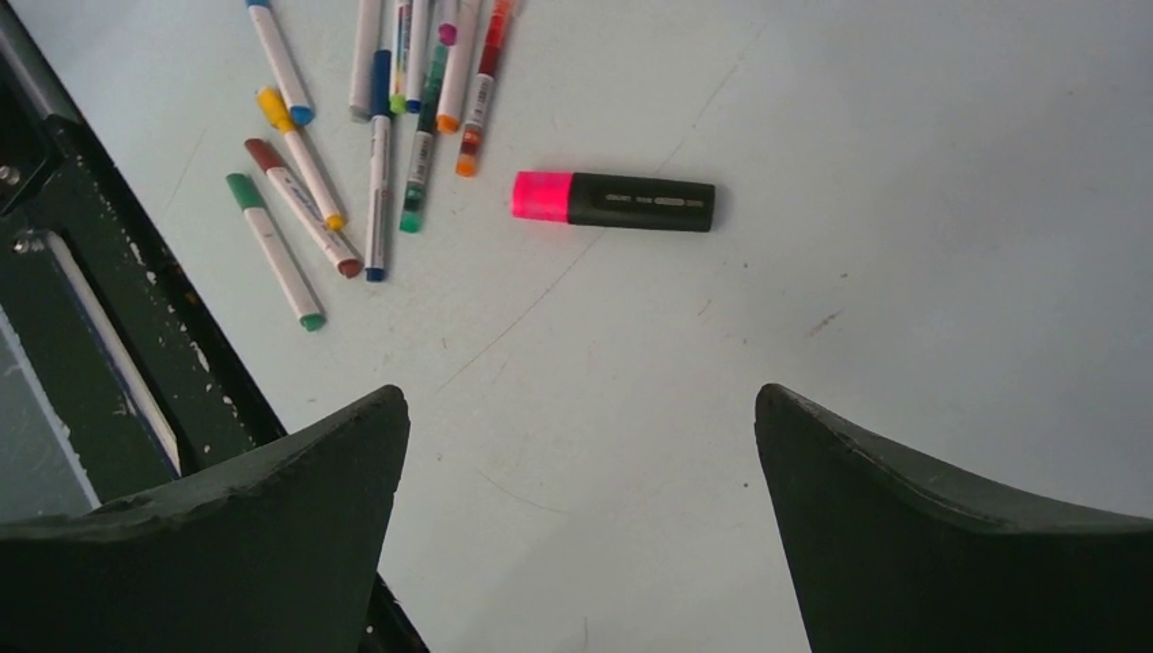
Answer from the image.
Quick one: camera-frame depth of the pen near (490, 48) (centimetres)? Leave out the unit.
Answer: 33.3
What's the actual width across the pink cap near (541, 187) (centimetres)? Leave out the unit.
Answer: 3.0
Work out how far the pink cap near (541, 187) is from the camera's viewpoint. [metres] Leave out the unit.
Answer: 0.306
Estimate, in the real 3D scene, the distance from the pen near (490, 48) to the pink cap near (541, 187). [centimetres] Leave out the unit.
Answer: 9.6
